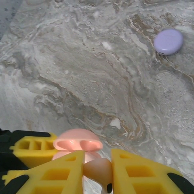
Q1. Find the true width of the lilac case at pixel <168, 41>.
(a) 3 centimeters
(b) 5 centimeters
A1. b

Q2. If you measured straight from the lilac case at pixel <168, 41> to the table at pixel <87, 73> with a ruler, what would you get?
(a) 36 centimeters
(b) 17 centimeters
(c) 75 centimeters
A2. b

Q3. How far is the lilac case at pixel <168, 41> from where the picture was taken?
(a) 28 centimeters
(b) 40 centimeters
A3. a

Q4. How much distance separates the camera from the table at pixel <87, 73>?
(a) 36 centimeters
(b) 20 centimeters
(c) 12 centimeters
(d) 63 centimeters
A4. a

